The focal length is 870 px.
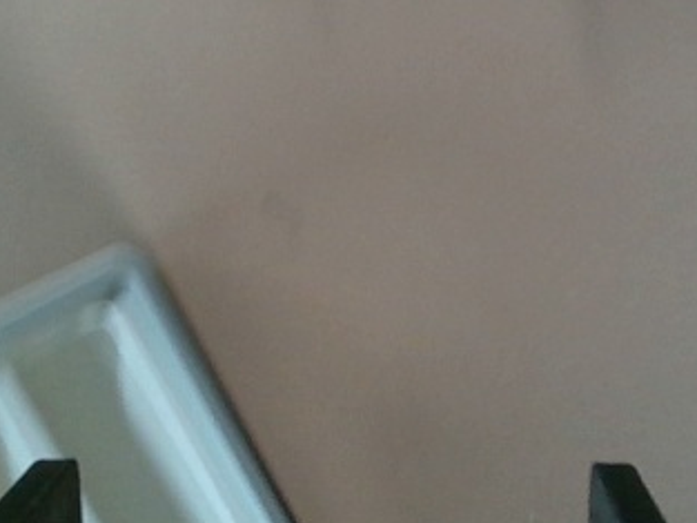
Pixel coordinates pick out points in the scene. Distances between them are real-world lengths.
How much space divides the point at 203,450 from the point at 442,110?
191 mm

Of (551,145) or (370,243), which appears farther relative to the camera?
(370,243)

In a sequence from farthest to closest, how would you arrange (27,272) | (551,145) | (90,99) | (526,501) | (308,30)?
(27,272), (90,99), (526,501), (308,30), (551,145)

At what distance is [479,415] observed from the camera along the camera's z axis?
343mm

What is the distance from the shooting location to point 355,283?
0.35 m

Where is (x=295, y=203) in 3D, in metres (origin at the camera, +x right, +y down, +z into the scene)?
(-0.021, -0.024, 0.351)

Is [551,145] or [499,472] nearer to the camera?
[551,145]

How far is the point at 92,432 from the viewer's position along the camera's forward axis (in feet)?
1.30

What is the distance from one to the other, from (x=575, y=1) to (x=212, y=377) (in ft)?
0.77

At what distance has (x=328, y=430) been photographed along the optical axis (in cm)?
38.2

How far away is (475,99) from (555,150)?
3.3cm

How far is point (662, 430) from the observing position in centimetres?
30.9

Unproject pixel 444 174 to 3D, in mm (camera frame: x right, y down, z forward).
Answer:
(35, -32, 315)

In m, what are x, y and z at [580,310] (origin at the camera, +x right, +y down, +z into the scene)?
(0.083, 0.017, 0.308)

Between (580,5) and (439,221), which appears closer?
(580,5)

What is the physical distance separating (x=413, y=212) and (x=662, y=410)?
0.11 metres

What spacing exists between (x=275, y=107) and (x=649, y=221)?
14.9 cm

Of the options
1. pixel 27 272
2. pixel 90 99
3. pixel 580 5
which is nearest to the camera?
pixel 580 5

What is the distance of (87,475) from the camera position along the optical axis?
39.4 cm

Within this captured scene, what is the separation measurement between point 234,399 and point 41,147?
149 millimetres

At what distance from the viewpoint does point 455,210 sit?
31.8 cm

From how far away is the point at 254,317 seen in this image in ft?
1.25

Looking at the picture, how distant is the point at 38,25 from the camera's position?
0.39 metres
